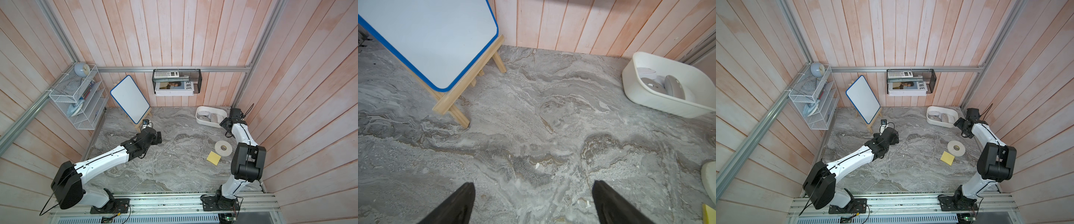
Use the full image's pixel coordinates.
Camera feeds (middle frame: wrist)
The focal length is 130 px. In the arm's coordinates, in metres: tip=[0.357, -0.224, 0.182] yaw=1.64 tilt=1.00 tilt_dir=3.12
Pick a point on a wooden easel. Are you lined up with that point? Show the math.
Wooden easel: pixel (425, 38)
Going straight down, the gripper lands at: (522, 189)
Gap right in the image ≈ -0.158 m
Gap up in the image ≈ 0.181 m
Image right, in the arm's axes = (cos(yaw), sin(yaw)) = (cos(1.64), sin(1.64)) = (-0.069, 0.998)
Image up, in the arm's axes = (-sin(yaw), cos(yaw)) = (-0.998, -0.069)
Move = gap right × image right + gap up × image up = -0.158 × (-0.069, 0.998) + 0.181 × (-0.998, -0.069) = (-0.170, -0.170) m
Goal = tip + move = (0.357, -0.224) + (-0.170, -0.170) = (0.187, -0.394) m
Distance to move = √((-0.170)² + (-0.170)²) = 0.240 m
Lined up (within 0.02 m)? 0.240 ≥ 0.02, so no
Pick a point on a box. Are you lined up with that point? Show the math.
Box: pixel (660, 104)
Going straight down, the gripper lands at: (522, 189)
Gap right in the image ≈ 0.372 m
Gap up in the image ≈ 0.190 m
Image right, in the arm's axes = (cos(yaw), sin(yaw)) = (cos(1.64), sin(1.64)) = (-0.069, 0.998)
Image up, in the arm's axes = (-sin(yaw), cos(yaw)) = (-0.998, -0.069)
Move = gap right × image right + gap up × image up = 0.372 × (-0.069, 0.998) + 0.190 × (-0.998, -0.069) = (-0.215, 0.358) m
Goal = tip + move = (0.357, -0.224) + (-0.215, 0.358) = (0.142, 0.134) m
Distance to move = √((-0.215)² + 0.358²) = 0.418 m
Lined up (within 0.02 m)? 0.418 ≥ 0.02, so no
